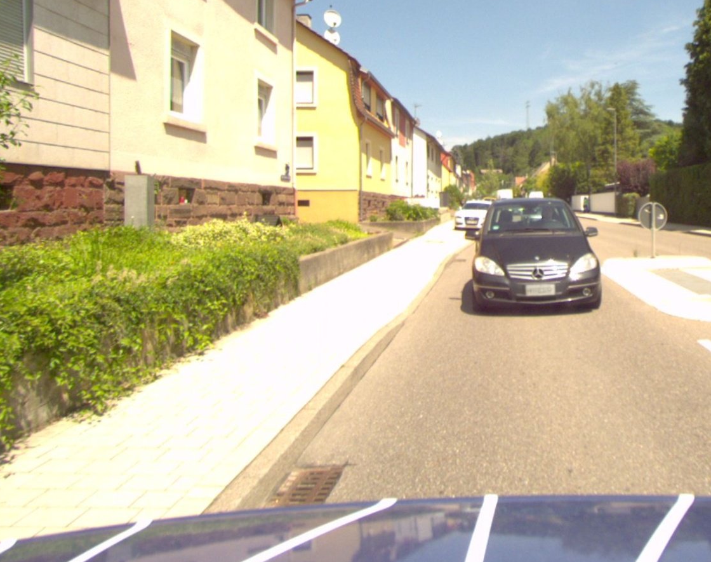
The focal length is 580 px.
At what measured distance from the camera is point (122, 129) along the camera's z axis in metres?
9.92

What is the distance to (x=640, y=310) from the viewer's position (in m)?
7.84

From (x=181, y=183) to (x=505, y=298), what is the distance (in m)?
6.96

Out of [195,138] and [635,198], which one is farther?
[635,198]

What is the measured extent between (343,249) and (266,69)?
6.08 m

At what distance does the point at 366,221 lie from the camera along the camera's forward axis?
86.7 ft

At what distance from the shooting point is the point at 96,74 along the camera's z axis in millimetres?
9140

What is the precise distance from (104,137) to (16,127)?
4471 mm

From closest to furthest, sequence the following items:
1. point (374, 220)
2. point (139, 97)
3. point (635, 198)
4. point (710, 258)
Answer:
1. point (139, 97)
2. point (710, 258)
3. point (374, 220)
4. point (635, 198)

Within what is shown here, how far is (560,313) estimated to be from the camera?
8.19m

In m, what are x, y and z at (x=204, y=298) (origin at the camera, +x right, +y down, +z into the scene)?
(-1.35, 0.13, 6.18)

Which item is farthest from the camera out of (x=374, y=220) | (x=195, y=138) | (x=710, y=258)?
(x=374, y=220)

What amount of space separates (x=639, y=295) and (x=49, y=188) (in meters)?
8.72

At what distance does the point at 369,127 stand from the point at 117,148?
1846 centimetres

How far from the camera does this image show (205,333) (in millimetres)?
6154

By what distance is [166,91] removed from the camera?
10.9 m

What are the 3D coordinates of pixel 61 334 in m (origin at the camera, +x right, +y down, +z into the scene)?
(-1.83, 0.31, 4.46)

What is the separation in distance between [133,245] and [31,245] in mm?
1110

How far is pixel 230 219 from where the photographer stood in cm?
1354

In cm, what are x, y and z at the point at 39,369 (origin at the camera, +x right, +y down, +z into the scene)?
(-180, 49, 414)

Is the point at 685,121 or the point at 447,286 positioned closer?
the point at 447,286

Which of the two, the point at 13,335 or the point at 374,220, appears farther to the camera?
the point at 374,220

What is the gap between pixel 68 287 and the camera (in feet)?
22.9
